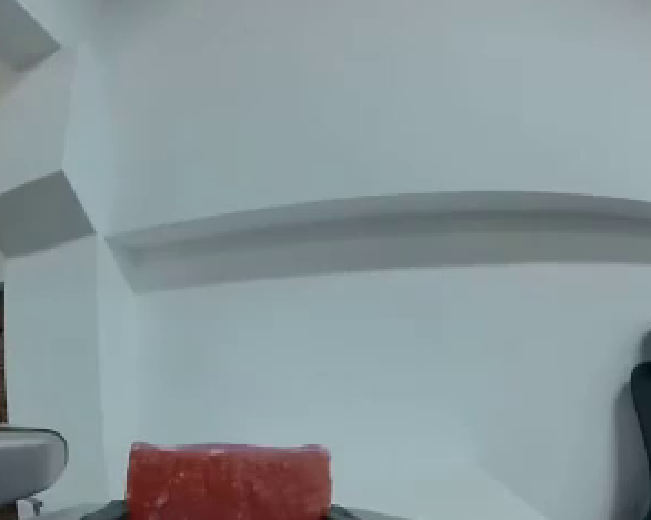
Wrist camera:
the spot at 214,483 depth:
3.3 inches
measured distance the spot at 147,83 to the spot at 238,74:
12.0 inches
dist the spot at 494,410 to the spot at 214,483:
40.5 inches
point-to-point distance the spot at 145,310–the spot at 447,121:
41.0 inches
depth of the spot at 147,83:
38.4 inches
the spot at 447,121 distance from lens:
37.4 inches
